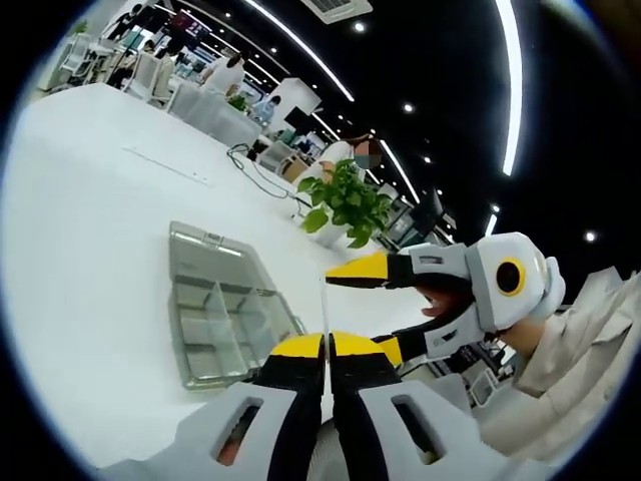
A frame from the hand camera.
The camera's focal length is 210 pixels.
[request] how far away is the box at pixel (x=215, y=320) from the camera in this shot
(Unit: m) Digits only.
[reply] 0.21
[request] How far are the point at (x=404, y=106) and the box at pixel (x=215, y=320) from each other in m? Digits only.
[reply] 4.56
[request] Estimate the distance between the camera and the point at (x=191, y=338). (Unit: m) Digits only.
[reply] 0.18
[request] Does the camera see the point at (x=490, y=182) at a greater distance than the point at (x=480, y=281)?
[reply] Yes.
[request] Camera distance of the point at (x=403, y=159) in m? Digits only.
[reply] 5.27
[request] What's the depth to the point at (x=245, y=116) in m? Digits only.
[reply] 1.00
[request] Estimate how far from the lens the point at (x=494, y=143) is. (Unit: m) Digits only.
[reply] 2.35
